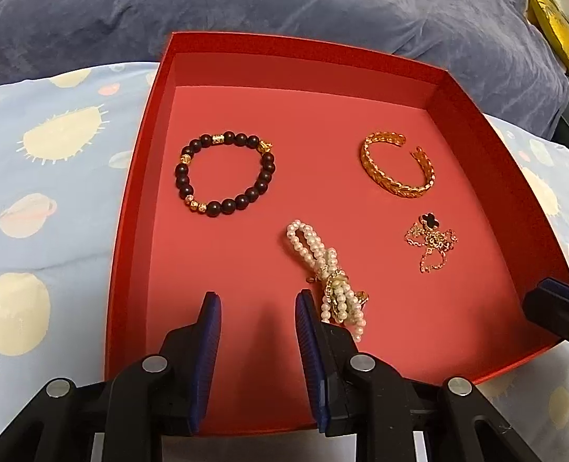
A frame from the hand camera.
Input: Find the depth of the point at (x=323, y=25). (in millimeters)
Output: Roughly 586mm.
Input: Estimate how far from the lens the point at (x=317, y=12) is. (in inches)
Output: I'd estimate 22.4in.
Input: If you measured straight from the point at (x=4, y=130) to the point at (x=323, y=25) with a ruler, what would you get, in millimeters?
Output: About 621mm, straight-line.
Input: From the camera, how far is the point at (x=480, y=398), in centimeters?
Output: 6.2cm or so.
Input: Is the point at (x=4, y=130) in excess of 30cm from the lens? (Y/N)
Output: N
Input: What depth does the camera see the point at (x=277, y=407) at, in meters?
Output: Its depth is about 0.126m.
